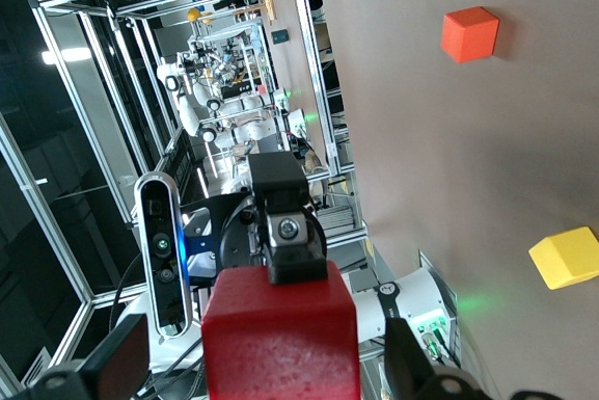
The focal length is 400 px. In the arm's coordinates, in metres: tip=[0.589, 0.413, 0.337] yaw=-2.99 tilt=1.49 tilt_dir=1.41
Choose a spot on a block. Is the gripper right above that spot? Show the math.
Block: at (278, 353)
Going straight down, the gripper lands: right of the picture
Gap right in the picture ≈ 0.009 m (as if seen from straight overhead; perspective puts the point's pixel left of the landing spot)
Gap up in the picture ≈ 0.014 m
Picture right, in the arm's axes = (cos(yaw), sin(yaw)) = (cos(-2.99), sin(-2.99)) = (-0.989, -0.151)
Picture up, in the arm's axes = (-sin(yaw), cos(yaw)) = (0.151, -0.989)
Move = gap right · picture right + gap up · picture up = 0.009 · (-0.989, -0.151) + 0.014 · (0.151, -0.989) = (-0.007, -0.015) m
Goal = tip + move = (0.589, 0.413) + (-0.007, -0.015) = (0.582, 0.398) m
Distance to move = √((-0.007)² + (-0.015)²) = 0.017 m
Lined up (within 0.02 m)? 0.017 < 0.02, so yes
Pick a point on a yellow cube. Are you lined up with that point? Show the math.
Yellow cube: at (573, 258)
Going straight down, the gripper lands: right of the picture
Gap right in the picture ≈ 0.053 m (as if seen from straight overhead; perspective puts the point's pixel left of the landing spot)
Gap up in the picture ≈ -0.258 m
Picture right, in the arm's axes = (cos(yaw), sin(yaw)) = (cos(-2.99), sin(-2.99)) = (-0.989, -0.151)
Picture up, in the arm's axes = (-sin(yaw), cos(yaw)) = (0.151, -0.989)
Move = gap right · picture right + gap up · picture up = 0.053 · (-0.989, -0.151) + (-0.258) · (0.151, -0.989) = (-0.091, 0.247) m
Goal = tip + move = (0.589, 0.413) + (-0.091, 0.247) = (0.498, 0.660) m
Distance to move = √((-0.091)² + 0.247²) = 0.263 m
Lined up (within 0.02 m)? 0.263 ≥ 0.02, so no
